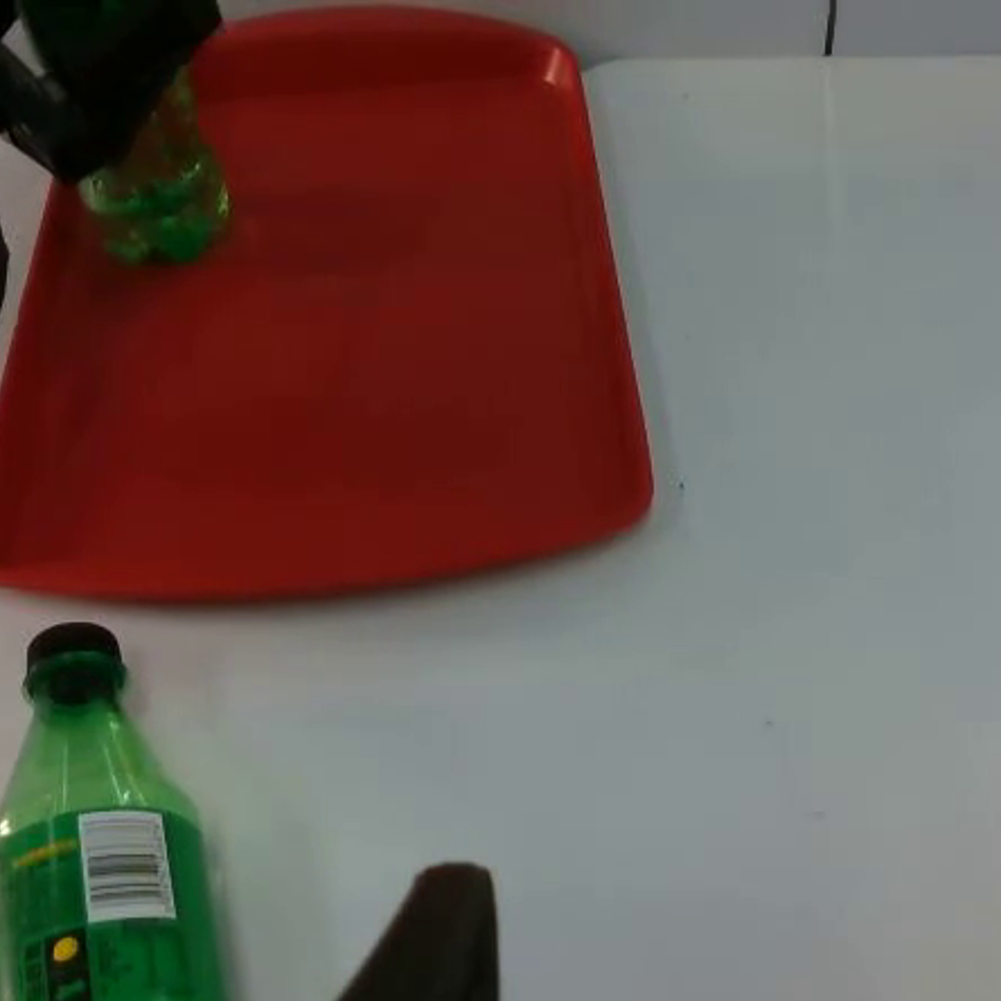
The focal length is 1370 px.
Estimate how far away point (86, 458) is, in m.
0.555
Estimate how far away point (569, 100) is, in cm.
70.2
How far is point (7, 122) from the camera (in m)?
0.504
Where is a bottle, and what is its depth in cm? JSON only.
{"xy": [95, 907], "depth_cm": 37.1}
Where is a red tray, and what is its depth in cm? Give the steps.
Pixel: (382, 393)
Opposite edges: (13, 347), (613, 257)
Size in pixels = √((613 - 13)² + (347 - 257)²) = 607 px
Actual size ≈ 25.9 cm
Depth = focal length · actual size / size in pixels = 1370 · 25.9 / 607 = 58.5 cm
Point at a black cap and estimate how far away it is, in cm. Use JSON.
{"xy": [55, 641], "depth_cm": 44.3}
